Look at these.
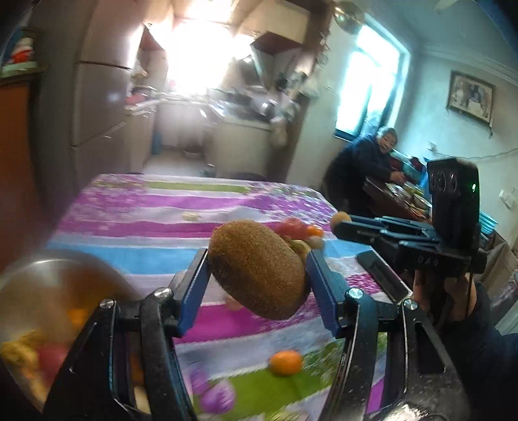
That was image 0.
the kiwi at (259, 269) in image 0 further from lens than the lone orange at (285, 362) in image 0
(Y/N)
N.
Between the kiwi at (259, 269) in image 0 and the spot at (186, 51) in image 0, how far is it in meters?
About 4.07 m.
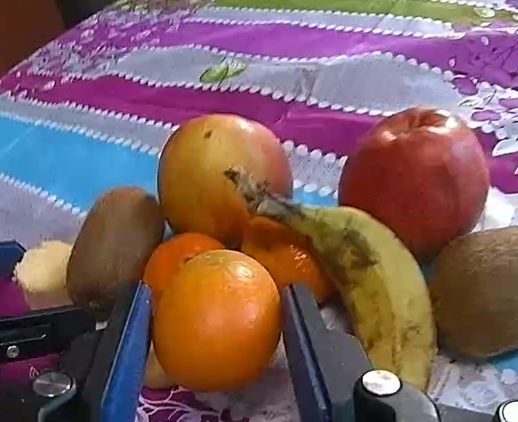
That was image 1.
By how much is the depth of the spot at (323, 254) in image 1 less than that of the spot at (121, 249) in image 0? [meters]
0.13 m.
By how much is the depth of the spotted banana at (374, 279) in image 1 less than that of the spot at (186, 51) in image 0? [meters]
2.50 m.
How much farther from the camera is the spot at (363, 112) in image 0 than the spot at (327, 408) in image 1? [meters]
1.90 m.
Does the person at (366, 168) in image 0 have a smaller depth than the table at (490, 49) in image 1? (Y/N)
N.
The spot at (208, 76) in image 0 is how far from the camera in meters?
About 3.11 m.
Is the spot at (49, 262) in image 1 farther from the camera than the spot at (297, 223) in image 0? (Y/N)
N.
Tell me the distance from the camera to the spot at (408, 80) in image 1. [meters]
About 0.32 m.
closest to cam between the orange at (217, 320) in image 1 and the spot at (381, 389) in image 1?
The spot at (381, 389) in image 1.
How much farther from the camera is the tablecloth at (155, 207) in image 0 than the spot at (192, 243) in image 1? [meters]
0.25 m.
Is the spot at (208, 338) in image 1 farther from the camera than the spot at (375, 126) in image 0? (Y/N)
N.
